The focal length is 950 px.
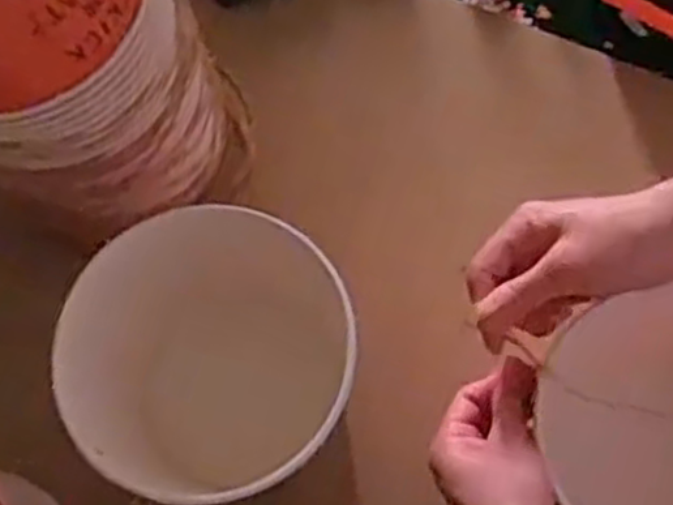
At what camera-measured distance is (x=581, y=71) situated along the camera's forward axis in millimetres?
711

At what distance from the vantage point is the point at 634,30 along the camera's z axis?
0.688m

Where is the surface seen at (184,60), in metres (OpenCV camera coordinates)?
(-0.092, -0.118, 0.592)

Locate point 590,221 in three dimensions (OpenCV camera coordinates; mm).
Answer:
(128, -16, 468)

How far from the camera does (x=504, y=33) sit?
72.0 centimetres

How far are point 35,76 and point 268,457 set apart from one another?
0.268m

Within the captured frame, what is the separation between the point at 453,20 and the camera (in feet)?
2.377

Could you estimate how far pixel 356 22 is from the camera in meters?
0.737

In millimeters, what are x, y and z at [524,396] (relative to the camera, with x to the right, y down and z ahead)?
(102, 77, 502)

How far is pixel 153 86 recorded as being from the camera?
0.561 metres

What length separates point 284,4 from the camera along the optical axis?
74.3 centimetres

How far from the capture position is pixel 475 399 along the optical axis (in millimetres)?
524

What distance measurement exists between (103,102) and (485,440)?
279mm

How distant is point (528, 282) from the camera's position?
0.478 metres
